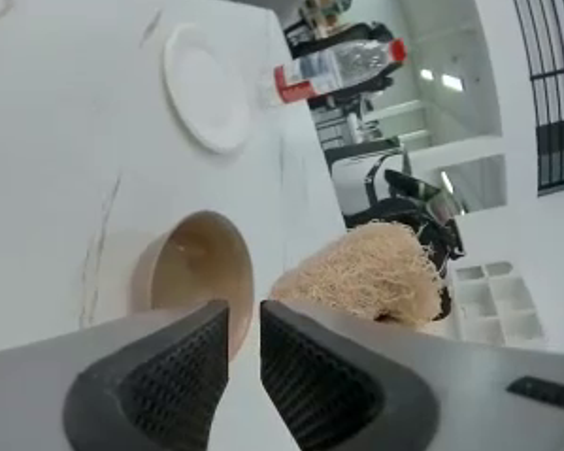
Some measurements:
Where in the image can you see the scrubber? (361,274)
